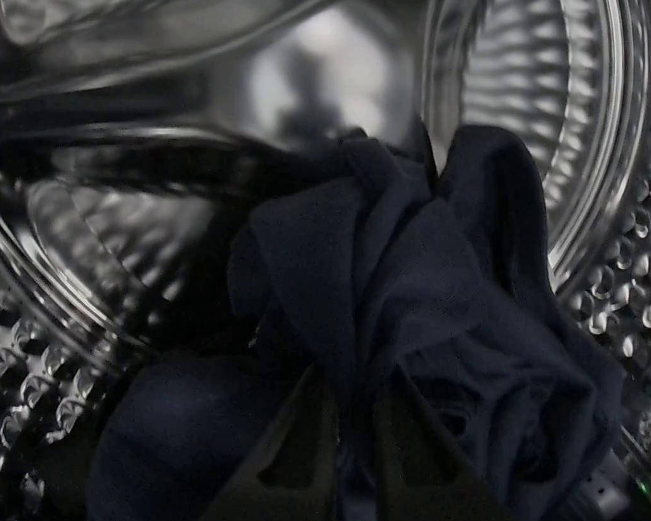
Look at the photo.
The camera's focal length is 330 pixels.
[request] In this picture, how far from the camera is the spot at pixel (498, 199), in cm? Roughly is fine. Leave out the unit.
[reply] 11
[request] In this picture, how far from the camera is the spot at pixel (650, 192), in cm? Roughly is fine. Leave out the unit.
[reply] 17
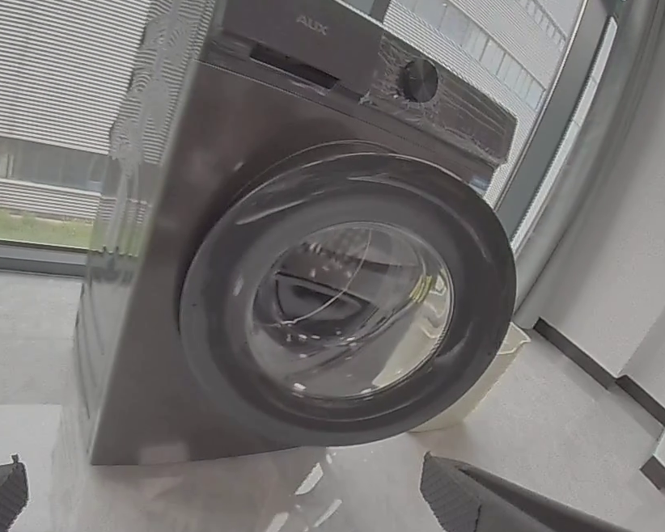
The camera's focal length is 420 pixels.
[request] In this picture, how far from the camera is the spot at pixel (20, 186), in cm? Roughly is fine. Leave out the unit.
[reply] 94
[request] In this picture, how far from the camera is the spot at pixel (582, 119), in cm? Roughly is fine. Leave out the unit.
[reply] 221
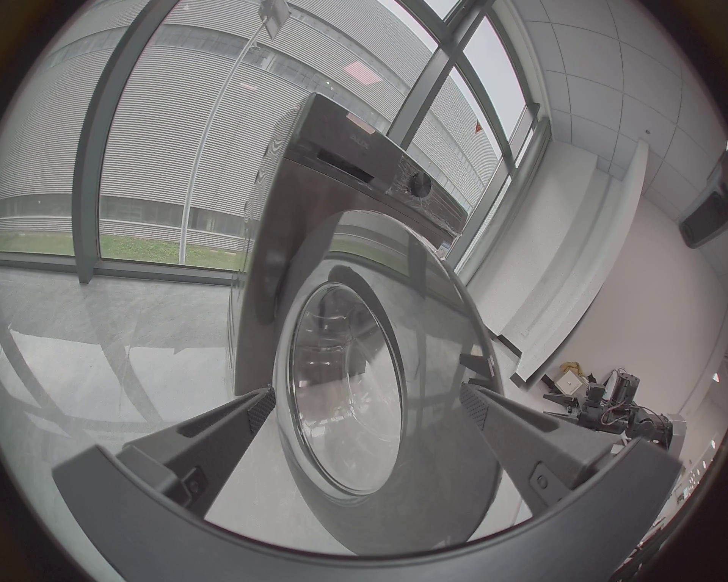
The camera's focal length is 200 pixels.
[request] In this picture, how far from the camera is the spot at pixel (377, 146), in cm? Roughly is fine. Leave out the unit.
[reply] 32
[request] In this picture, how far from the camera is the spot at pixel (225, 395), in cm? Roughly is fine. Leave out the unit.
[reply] 53
